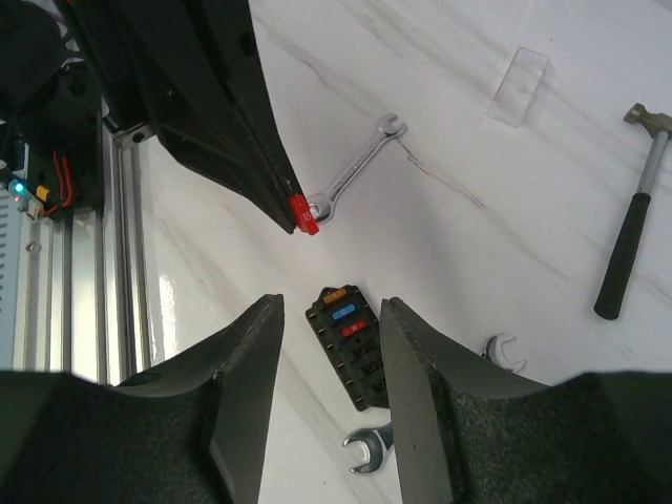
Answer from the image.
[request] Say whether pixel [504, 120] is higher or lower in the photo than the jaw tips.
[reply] higher
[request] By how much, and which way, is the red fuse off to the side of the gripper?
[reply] 1.8 cm right
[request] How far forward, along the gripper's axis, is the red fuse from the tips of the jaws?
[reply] approximately 8.1 cm
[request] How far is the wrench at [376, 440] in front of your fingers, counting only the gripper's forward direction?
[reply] approximately 1.3 cm
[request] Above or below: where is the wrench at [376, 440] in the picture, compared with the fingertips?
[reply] below
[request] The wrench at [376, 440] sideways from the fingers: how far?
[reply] 3.5 cm right
